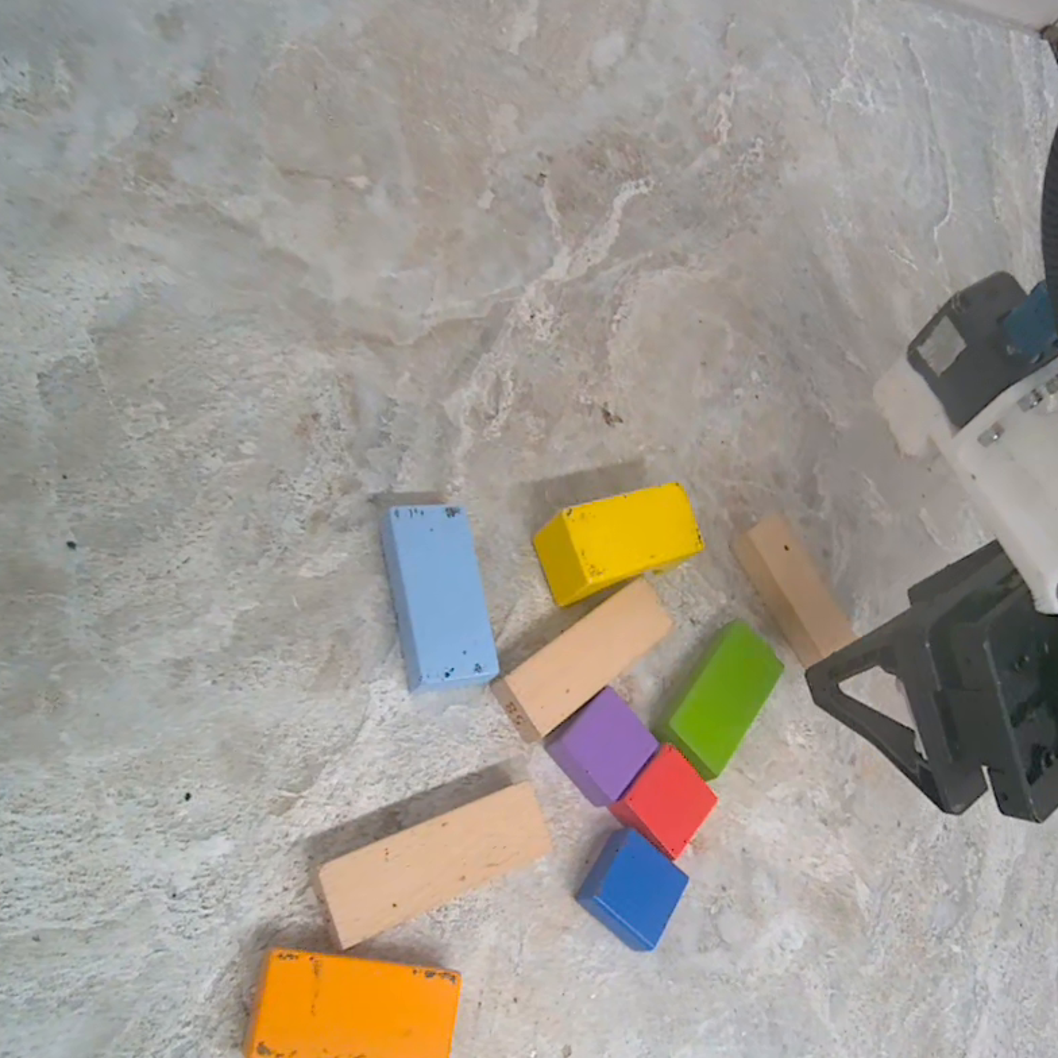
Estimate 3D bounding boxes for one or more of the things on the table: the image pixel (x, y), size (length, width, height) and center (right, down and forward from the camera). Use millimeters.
1. yellow block: [587, 549], [59, 30, 28], [35, 10, 359] mm

